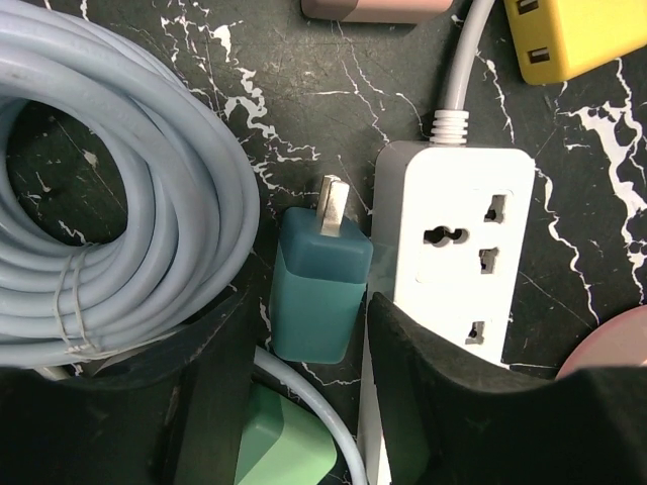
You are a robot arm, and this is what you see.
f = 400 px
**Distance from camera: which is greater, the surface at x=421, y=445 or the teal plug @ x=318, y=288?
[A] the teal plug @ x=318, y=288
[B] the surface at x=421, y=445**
A

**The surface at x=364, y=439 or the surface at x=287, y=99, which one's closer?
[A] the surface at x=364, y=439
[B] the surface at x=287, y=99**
B

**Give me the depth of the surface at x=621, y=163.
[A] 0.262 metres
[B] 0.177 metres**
B

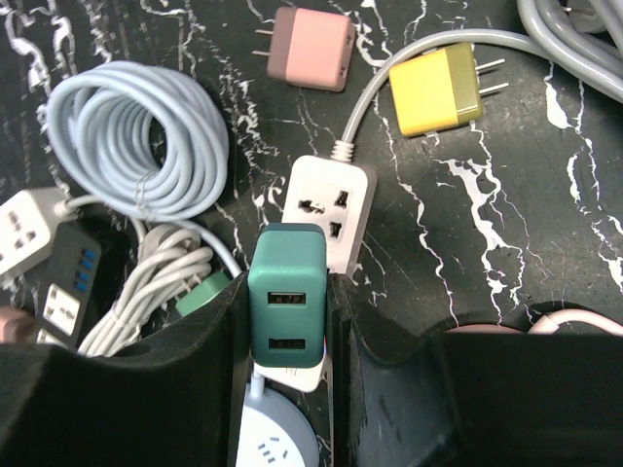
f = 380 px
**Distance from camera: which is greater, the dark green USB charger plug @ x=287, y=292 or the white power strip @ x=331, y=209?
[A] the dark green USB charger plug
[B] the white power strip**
B

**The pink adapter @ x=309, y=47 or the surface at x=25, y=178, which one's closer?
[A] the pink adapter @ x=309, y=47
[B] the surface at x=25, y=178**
A

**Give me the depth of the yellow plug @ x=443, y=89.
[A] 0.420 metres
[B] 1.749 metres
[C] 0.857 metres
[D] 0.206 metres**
D

